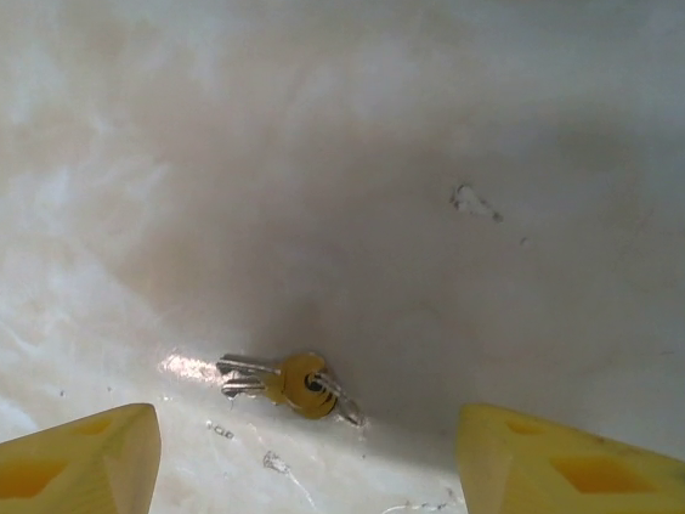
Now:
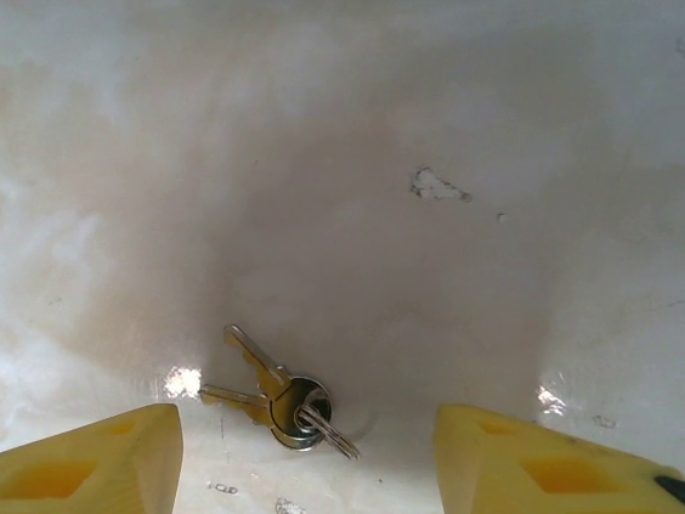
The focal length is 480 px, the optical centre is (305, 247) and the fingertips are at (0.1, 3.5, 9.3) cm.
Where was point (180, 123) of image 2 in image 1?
[262, 101]
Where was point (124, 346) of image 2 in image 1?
[165, 281]
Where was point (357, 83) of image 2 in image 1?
[425, 99]
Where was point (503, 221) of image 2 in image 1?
[526, 246]
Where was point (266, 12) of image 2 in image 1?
[359, 22]
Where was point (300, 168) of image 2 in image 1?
[358, 162]
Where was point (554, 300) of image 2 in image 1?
[559, 324]
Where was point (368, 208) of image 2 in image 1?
[409, 209]
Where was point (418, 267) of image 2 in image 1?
[441, 270]
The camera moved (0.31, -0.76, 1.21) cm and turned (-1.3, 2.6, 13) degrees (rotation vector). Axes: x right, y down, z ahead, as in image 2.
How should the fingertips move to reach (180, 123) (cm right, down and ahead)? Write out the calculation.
In image 1: (262, 101)
Lens distortion: small
Corrected for the turn = (262, 101) rotated by (1.3, -2.6, -13) degrees = (206, 104)
Parallax in x = 206 - 180 = 26 px
Pixels from centre = 206 - 305 = -99 px
Depth = (focal length * move right - pixels from centre * move ahead) / parallax = (480 * 0.31 - (-99) * 1.21) / 26 = (148.8 - (-119.79)) / 26 = 268.59 / 26 = 10.3 cm
Right of the camera = (x - centre x) * depth / focal length = (180 - 305) * 10.3 / 480 = -2.7 cm
Down from the camera = (y - centre y) * depth / focal length = (123 - 247) * 10.3 / 480 = -2.7 cm
From the fingertips = (right, down, depth) - fingertips = (-2.7, -2.7, 10.3) - (0.1, 3.5, 9.3) = (-2.8, -6.2, 1.0) cm
Would the fingertips close on that exact spot? no
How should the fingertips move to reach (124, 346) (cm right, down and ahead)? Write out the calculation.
In image 1: (165, 281)
Lens distortion: small
Corrected for the turn = (165, 281) rotated by (1.3, -2.6, -13) degrees = (152, 304)
Parallax in y = 304 - 346 = -42 px
Pixels from centre = 304 - 247 = 57 px
Depth = (focal length * move down - pixels from centre * move ahead) / parallax = (480 * (-0.76) - 57 * 1.21) / (-42) = (-364.8 - 68.97) / (-42) = -433.77 / (-42) = 10.3 cm
Right of the camera = (x - centre x) * depth / focal length = (124 - 305) * 10.3 / 480 = -3.9 cm
Down from the camera = (y - centre y) * depth / focal length = (346 - 247) * 10.3 / 480 = 2.1 cm
From the fingertips = (right, down, depth) - fingertips = (-3.9, 2.1, 10.3) - (0.1, 3.5, 9.3) = (-4.0, -1.4, 1.0) cm
Would the fingertips close on that exact spot? maybe
